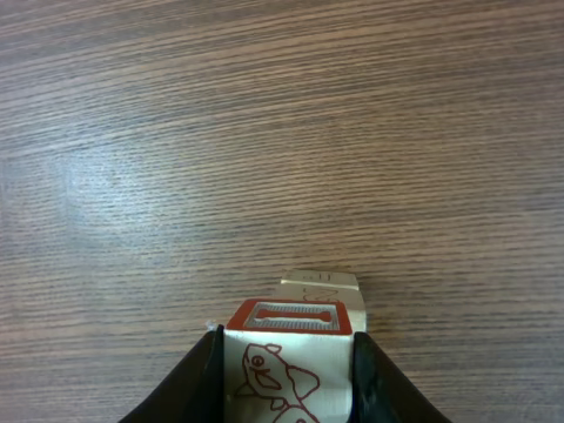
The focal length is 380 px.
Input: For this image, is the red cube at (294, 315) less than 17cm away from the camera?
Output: yes
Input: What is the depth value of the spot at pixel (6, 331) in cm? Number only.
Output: 19.7
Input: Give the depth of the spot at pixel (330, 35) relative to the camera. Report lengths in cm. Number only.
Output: 17.4
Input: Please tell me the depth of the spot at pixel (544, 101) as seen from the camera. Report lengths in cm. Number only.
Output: 16.2
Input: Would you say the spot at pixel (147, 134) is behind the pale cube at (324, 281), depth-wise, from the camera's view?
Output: yes
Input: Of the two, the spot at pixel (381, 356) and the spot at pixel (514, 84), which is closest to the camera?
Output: spot at pixel (381, 356)
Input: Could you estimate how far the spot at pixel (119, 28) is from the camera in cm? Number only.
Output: 18.7
